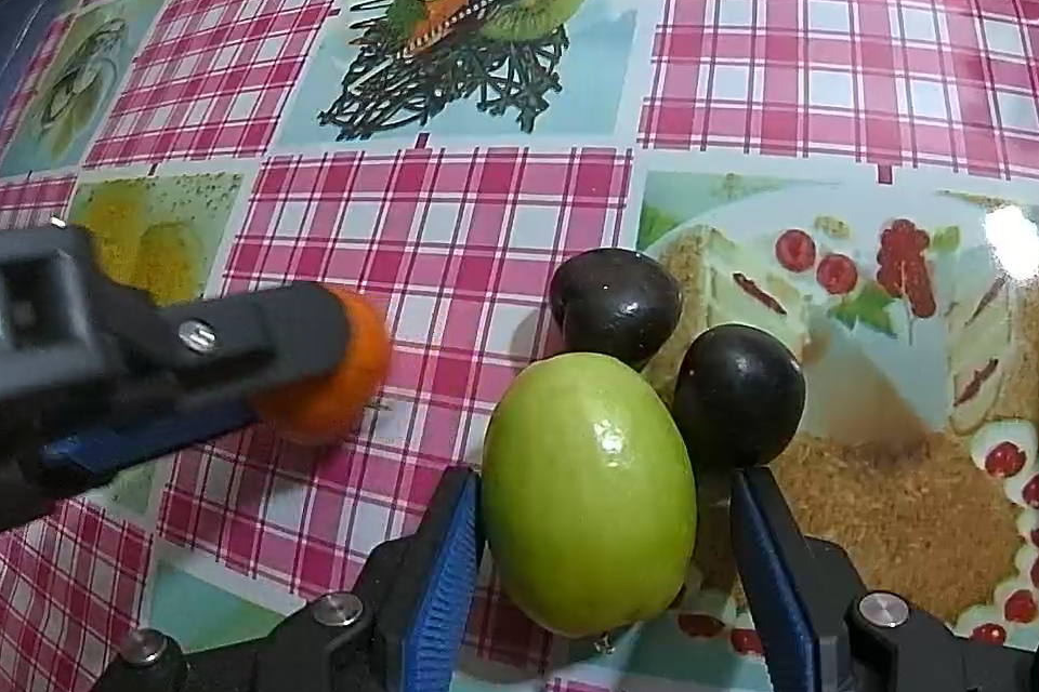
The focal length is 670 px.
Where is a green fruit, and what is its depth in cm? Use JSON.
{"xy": [590, 481], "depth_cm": 10.1}
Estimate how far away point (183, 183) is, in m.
0.195
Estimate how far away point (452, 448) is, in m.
0.144
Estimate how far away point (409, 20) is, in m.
0.193
